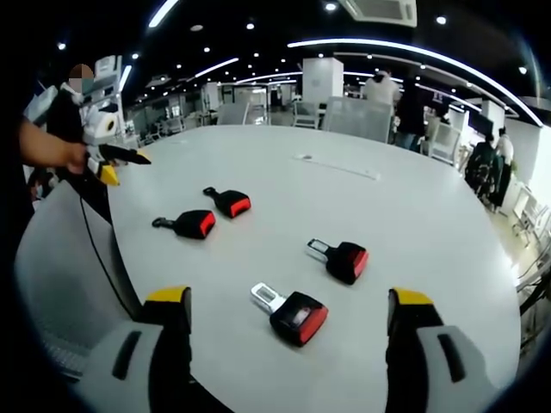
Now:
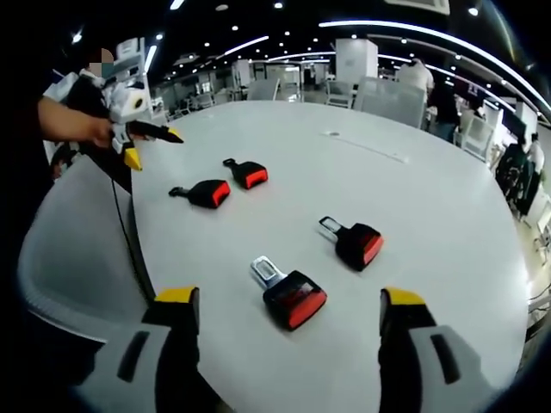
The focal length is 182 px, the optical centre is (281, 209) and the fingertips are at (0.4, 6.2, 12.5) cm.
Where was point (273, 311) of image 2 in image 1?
[280, 331]
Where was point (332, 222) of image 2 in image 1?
[320, 243]
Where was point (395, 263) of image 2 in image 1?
[381, 274]
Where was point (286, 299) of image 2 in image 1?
[292, 319]
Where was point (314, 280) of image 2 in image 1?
[315, 298]
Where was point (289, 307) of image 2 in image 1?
[296, 326]
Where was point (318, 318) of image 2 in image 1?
[323, 332]
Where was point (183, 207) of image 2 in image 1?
[169, 239]
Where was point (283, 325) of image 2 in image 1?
[292, 343]
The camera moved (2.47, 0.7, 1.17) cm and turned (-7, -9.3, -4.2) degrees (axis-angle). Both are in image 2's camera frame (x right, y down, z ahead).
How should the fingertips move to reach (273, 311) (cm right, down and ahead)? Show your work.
Same point in image 1: (280, 331)
Lens distortion: large, but it has little effect on this depth
Corrected for the turn = (280, 331) rotated by (7, 9.3, 4.2) degrees = (301, 303)
Parallax in x = 301 - 273 = 28 px
Pixels from centre = 301 - 281 = 20 px
Depth = (focal length * move right - pixels from centre * move ahead) / parallax = (182 * 2.47 - 20 * 1.17) / 28 = (449.54 - 23.4) / 28 = 426.14 / 28 = 15.2 cm
Right of the camera ≈ -0.8 cm
Down from the camera ≈ 9.5 cm
Offset = (right, down, depth) - fingertips = (-0.8, 9.5, 15.2) - (0.4, 6.2, 12.5) = (-1.2, 3.3, 2.7) cm
Would the fingertips close on that exact spot? no
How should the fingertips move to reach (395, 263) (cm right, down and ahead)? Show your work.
Same point in image 1: (381, 274)
Lens distortion: too large to triangulate
Depth by eye ≈ 19.1 cm
Right of the camera ≈ 14.5 cm
Down from the camera ≈ 6.9 cm
Offset = (right, down, depth) - fingertips = (14.5, 6.9, 19.1) - (0.4, 6.2, 12.5) = (14.1, 0.7, 6.6) cm
Would the fingertips close on that exact spot? no
